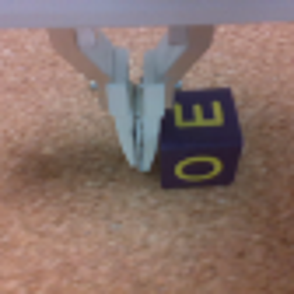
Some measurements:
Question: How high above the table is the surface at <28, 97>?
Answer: It's 0 mm up.

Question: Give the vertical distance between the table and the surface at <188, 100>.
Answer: Its height is 36 mm.

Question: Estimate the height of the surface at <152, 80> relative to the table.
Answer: It's 22 mm up.

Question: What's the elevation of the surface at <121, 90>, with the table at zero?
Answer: It's 18 mm up.

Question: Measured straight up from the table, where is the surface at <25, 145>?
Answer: Its height is 0 mm.

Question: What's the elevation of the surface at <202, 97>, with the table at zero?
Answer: Its height is 38 mm.

